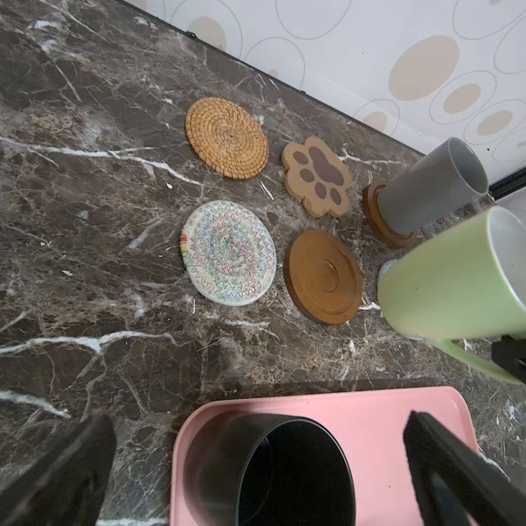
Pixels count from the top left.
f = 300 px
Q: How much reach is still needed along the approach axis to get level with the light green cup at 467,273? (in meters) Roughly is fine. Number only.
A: 0.11
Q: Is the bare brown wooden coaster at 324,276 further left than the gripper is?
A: no
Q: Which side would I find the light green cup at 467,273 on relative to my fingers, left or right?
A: right
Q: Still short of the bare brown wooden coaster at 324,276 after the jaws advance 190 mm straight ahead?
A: yes
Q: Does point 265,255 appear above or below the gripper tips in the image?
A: above
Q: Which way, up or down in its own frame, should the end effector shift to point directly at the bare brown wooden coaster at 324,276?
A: down
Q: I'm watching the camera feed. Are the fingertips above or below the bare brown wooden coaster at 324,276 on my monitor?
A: below
